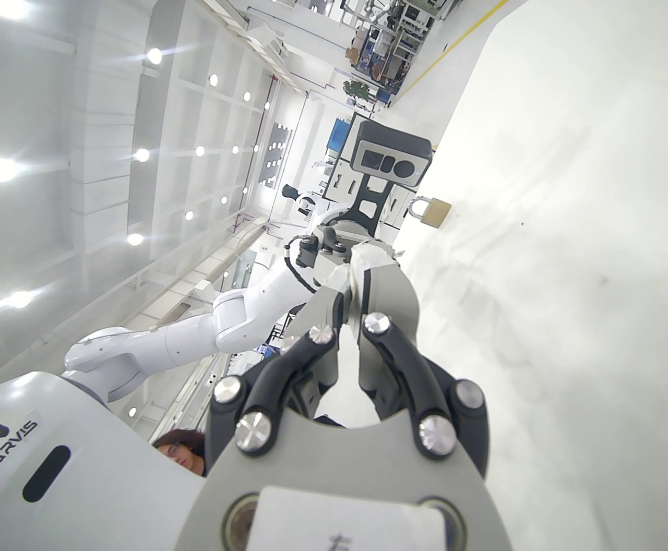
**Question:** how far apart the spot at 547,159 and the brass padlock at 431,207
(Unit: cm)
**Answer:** 17.8

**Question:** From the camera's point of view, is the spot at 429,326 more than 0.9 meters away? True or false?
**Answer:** False.

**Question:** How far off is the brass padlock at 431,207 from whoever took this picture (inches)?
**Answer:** 16.2

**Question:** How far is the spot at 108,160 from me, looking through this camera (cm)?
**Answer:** 309.5

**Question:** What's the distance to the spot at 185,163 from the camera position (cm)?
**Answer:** 434.8

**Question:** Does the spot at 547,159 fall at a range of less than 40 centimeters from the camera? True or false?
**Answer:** True.

